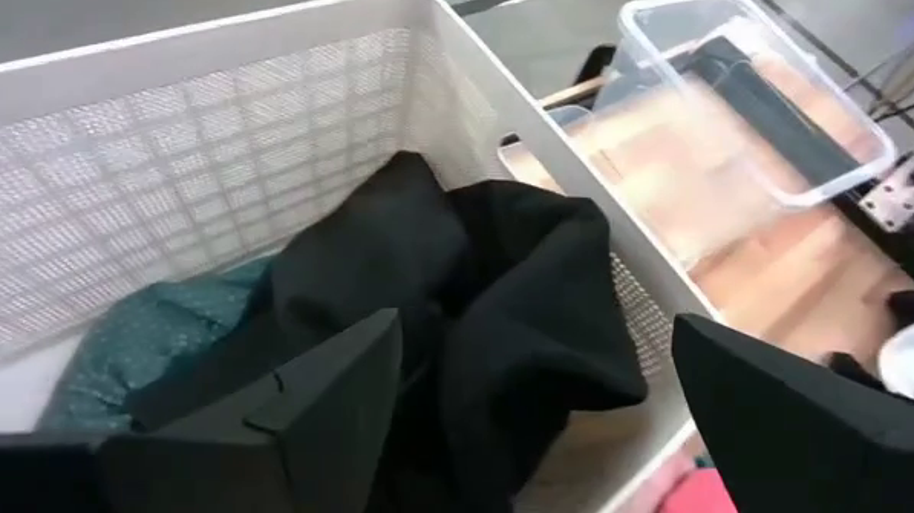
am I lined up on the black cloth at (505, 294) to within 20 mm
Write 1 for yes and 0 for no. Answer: 0
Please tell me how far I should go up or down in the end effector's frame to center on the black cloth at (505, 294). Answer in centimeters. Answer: down by 5.3 cm
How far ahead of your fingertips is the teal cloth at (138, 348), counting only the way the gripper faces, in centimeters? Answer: 20.4 cm
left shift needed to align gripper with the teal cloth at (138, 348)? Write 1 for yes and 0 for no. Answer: 1
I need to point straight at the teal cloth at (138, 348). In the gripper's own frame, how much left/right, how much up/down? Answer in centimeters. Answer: left by 26.3 cm / down by 13.1 cm
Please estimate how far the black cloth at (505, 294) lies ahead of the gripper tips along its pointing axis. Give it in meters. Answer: 0.131 m
